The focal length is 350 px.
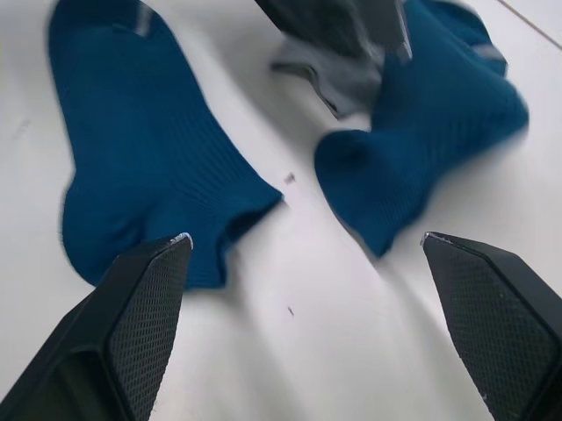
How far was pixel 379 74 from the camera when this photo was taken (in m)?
0.193

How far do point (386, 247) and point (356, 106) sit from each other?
88 mm

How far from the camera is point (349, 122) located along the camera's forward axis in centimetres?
19.7

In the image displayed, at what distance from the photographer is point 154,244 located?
8.9 cm

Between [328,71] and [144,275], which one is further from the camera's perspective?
[328,71]

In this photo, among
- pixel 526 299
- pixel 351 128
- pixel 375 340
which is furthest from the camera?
pixel 351 128

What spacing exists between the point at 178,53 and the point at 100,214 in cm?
11.6

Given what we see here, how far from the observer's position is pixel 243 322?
0.148 m

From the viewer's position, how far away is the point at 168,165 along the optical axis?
0.176 meters

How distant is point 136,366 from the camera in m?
0.065

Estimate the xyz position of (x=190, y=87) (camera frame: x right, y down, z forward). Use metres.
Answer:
(-0.054, -0.072, 0.203)

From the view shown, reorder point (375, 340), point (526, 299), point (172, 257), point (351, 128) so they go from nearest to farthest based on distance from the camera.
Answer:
point (526, 299), point (172, 257), point (375, 340), point (351, 128)

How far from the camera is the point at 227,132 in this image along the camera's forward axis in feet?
0.640

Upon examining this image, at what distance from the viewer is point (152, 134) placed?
185 mm

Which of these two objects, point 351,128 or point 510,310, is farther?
point 351,128

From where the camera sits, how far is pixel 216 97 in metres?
0.209

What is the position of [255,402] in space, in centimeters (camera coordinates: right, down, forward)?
(-1.0, 7.6, 13.4)

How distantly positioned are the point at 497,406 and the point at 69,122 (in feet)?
0.722

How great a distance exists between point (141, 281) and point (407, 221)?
131 mm

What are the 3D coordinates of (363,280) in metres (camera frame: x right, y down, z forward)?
(0.038, 0.033, 0.158)

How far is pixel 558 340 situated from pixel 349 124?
15.8 cm

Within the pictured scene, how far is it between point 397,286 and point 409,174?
2.09 inches

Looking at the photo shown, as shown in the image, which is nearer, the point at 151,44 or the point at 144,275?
the point at 144,275
